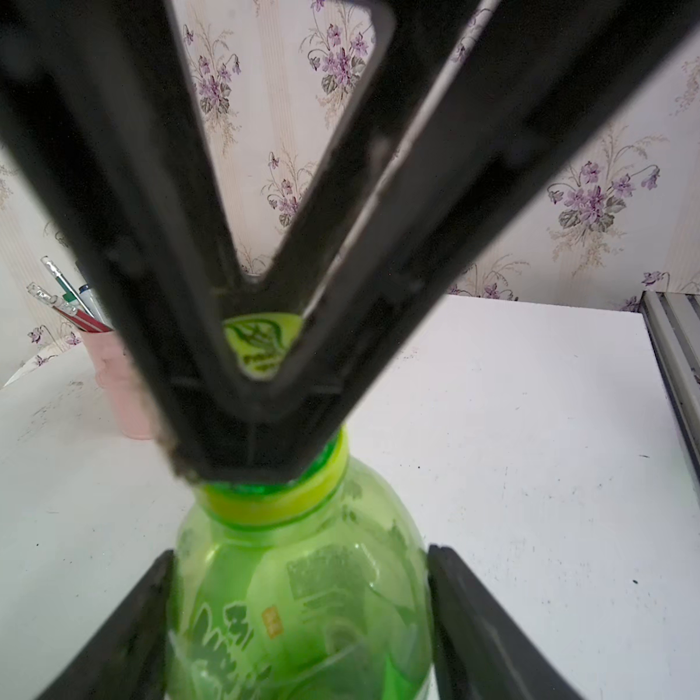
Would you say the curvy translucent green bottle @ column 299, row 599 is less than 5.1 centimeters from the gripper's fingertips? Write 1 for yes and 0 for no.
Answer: 1
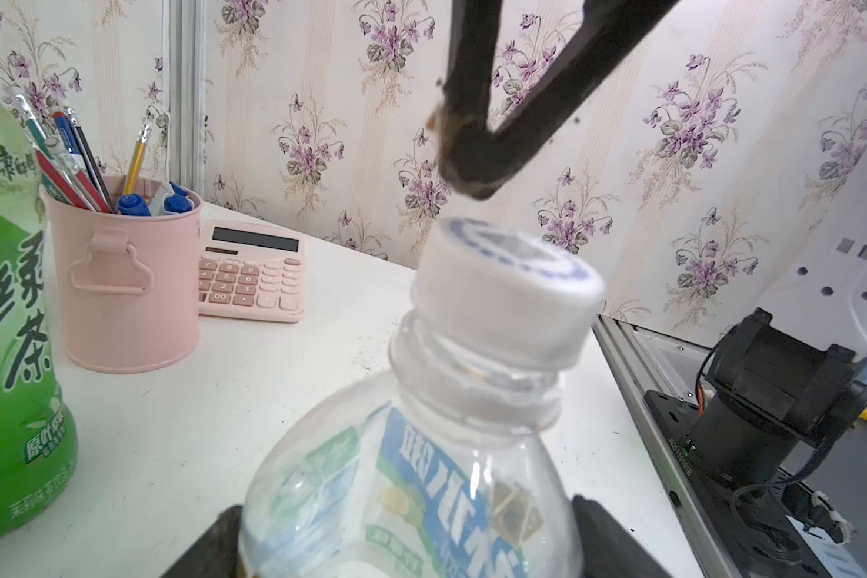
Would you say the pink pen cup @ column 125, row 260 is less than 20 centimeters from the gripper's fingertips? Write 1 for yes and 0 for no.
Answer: 0
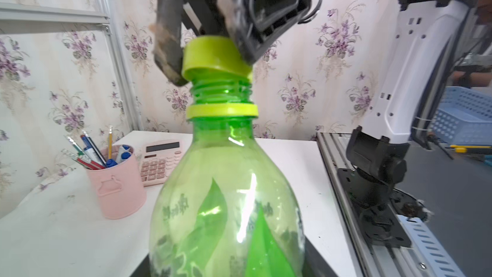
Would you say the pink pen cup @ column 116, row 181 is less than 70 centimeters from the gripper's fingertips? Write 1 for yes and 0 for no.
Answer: 1
